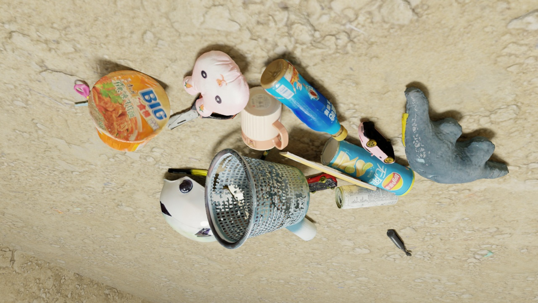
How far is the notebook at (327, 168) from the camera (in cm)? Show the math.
Edge pixels: (281, 152), (376, 188)
True span across the line of sight ~ 23.2 cm
Apparent span = sqrt((376 - 281)**2 + (188 - 152)**2) = 102 px
Focal length ~ 390 px
Distance = focal length * true span / apparent span = 390 * 23.2 / 102 = 88.7 cm
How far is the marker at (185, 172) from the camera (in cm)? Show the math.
Edge pixels: (167, 170), (207, 173)
True span across the line of sight ~ 11.2 cm
Apparent span = sqrt((207 - 167)**2 + (173 - 170)**2) = 40 px
Distance = focal length * true span / apparent span = 390 * 11.2 / 40 = 109.2 cm
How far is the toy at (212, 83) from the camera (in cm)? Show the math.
Edge pixels: (182, 84), (247, 84)
True span across the line of sight ~ 12.1 cm
Apparent span = 247 - 182 = 65 px
Distance = focal length * true span / apparent span = 390 * 12.1 / 65 = 72.6 cm
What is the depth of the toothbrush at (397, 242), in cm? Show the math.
Edge pixels: (388, 229), (408, 256)
True span across the line of sight ~ 11.1 cm
Apparent span = sqrt((408 - 388)**2 + (256 - 229)**2) = 34 px
Distance = focal length * true span / apparent span = 390 * 11.1 / 34 = 127.3 cm
